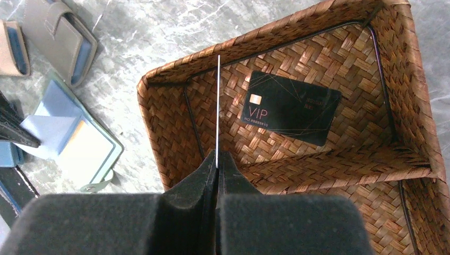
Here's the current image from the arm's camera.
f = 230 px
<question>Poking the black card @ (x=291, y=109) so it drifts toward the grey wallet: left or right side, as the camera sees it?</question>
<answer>right</answer>
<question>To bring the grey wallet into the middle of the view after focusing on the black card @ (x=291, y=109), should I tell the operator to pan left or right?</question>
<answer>left</answer>
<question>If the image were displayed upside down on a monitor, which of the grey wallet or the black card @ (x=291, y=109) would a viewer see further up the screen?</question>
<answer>the black card</answer>
